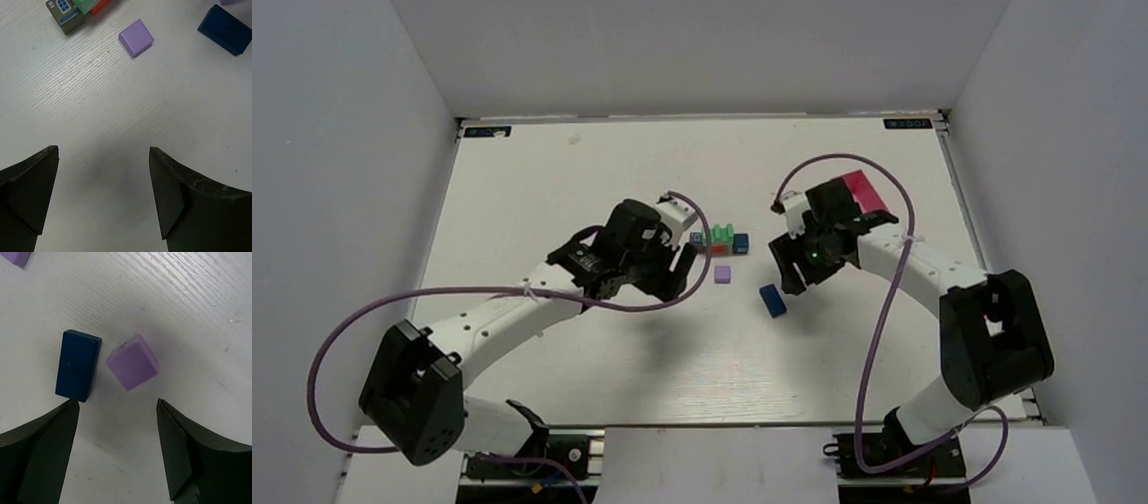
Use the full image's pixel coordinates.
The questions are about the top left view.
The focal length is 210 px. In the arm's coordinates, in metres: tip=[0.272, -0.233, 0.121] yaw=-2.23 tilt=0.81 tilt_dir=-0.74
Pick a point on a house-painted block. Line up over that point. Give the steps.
House-painted block: pixel (66, 12)
Going straight down, the gripper lands at: (99, 134)
Error right in the image ≈ -0.035 m
Error up in the image ≈ 0.132 m
Image right, in the arm's axes = (cos(yaw), sin(yaw)) = (cos(-2.23), sin(-2.23)) = (-0.612, -0.790)
Image up, in the arm's axes = (-sin(yaw), cos(yaw)) = (0.790, -0.612)
Move = error right × image right + error up × image up = -0.035 × (-0.612, -0.790) + 0.132 × (0.790, -0.612) = (0.126, -0.053) m
New position = tip + move = (0.272, -0.233) + (0.126, -0.053) = (0.398, -0.286) m
Length of the move = √(0.126² + (-0.053)²) = 0.137 m
Lined up already (within 0.02 m)? 0.137 ≥ 0.02, so no
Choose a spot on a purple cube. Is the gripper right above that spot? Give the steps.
Purple cube: pixel (136, 37)
Going straight down, the gripper lands at: (99, 134)
Error right in the image ≈ 0.042 m
Error up in the image ≈ 0.114 m
Image right, in the arm's axes = (cos(yaw), sin(yaw)) = (cos(-2.23), sin(-2.23)) = (-0.612, -0.790)
Image up, in the arm's axes = (-sin(yaw), cos(yaw)) = (0.790, -0.612)
Move = error right × image right + error up × image up = 0.042 × (-0.612, -0.790) + 0.114 × (0.790, -0.612) = (0.064, -0.103) m
New position = tip + move = (0.272, -0.233) + (0.064, -0.103) = (0.336, -0.336) m
Length of the move = √(0.064² + (-0.103)²) = 0.121 m
Lined up (within 0.02 m)? 0.121 ≥ 0.02, so no
